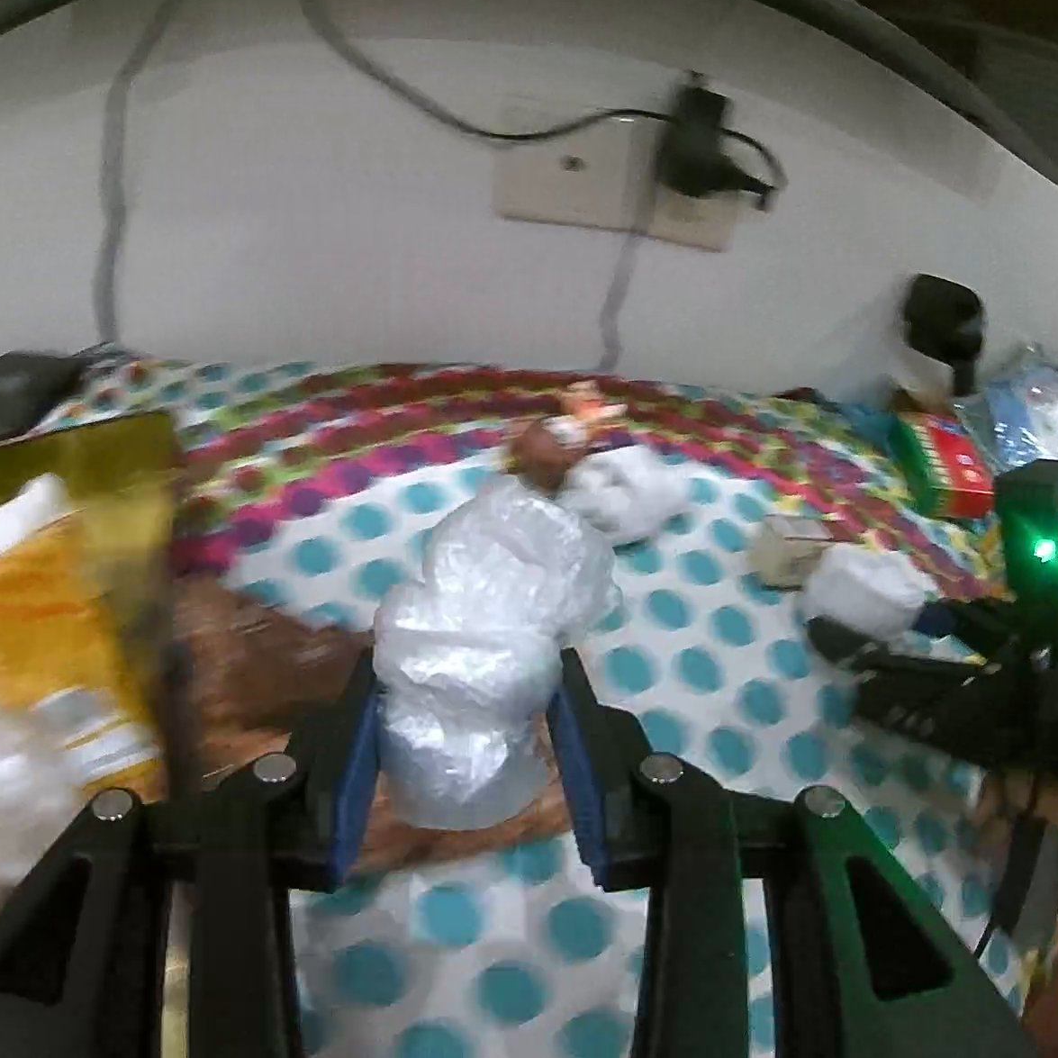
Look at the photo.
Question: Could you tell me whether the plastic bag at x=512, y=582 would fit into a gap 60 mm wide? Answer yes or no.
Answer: Yes

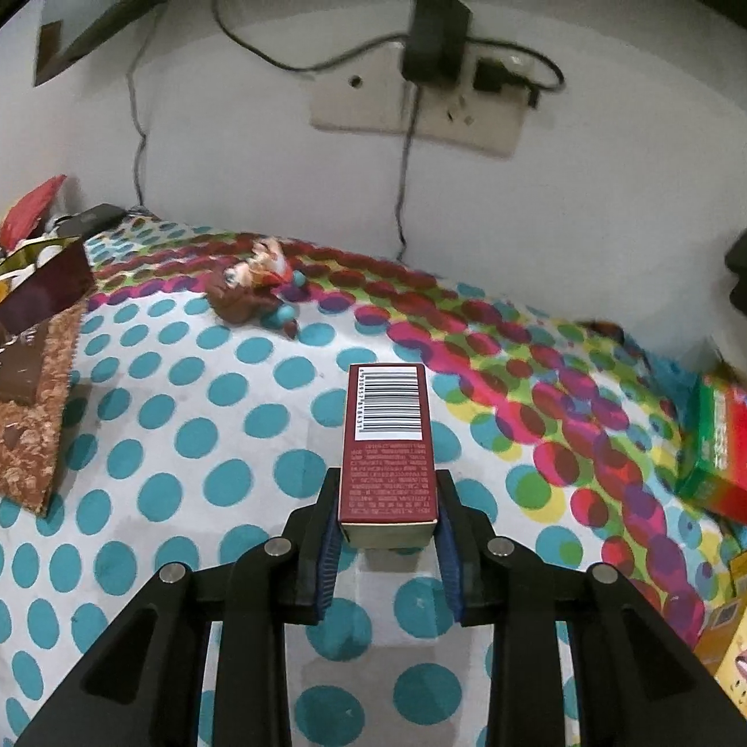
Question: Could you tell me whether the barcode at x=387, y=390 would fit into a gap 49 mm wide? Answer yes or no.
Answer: Yes

